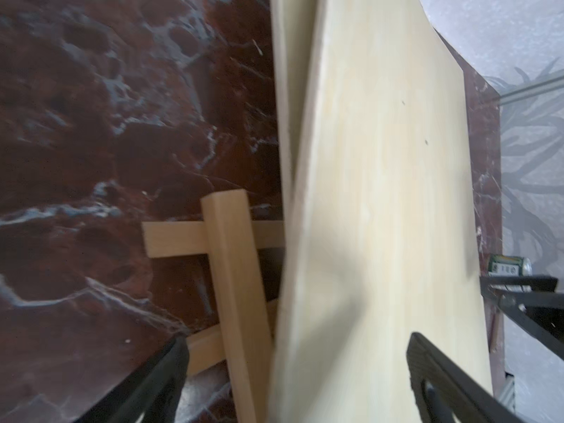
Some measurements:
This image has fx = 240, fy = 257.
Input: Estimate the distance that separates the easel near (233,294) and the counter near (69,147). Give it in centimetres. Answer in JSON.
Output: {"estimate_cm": 11.7}
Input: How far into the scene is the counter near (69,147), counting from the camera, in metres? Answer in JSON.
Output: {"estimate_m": 0.138}
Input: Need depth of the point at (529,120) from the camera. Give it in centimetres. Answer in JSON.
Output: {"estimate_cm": 59.3}
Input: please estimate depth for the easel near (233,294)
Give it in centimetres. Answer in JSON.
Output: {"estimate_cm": 13.7}
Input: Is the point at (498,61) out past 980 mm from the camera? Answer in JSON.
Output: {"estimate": false}
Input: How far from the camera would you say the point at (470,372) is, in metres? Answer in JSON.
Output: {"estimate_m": 0.234}
